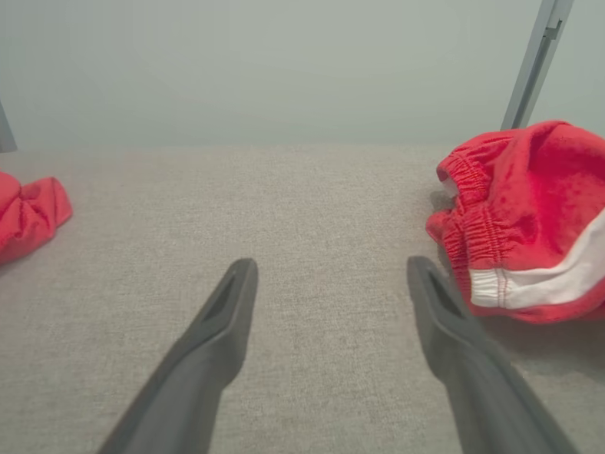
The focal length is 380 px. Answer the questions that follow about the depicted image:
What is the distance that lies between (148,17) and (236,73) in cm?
14.7

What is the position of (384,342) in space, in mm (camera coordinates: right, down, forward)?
(44, 62, 197)

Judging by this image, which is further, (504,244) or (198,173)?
(198,173)

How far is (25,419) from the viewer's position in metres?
0.165

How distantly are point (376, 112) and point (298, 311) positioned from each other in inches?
23.26

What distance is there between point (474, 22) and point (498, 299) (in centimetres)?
65.2

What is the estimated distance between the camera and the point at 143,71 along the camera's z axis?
63.9 cm

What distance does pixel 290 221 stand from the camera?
0.286 m

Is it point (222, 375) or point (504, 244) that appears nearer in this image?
point (222, 375)

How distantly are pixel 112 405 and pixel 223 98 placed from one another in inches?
23.31

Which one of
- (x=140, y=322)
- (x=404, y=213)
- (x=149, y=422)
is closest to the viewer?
(x=149, y=422)

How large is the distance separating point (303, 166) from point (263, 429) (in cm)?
26.4

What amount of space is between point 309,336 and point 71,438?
0.111 metres

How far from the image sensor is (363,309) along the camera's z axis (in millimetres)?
214

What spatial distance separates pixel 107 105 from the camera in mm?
663

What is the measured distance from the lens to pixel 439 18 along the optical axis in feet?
2.103

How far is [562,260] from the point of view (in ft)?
0.556

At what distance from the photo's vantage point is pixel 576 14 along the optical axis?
0.656m

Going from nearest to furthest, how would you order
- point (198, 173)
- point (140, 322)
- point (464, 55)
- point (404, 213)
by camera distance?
1. point (140, 322)
2. point (404, 213)
3. point (198, 173)
4. point (464, 55)

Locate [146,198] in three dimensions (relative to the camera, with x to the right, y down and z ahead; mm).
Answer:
(-123, -22, 313)

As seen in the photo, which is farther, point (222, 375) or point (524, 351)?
point (524, 351)

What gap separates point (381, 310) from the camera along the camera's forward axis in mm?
213

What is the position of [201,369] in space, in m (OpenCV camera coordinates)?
(-0.020, 0.028, 0.075)
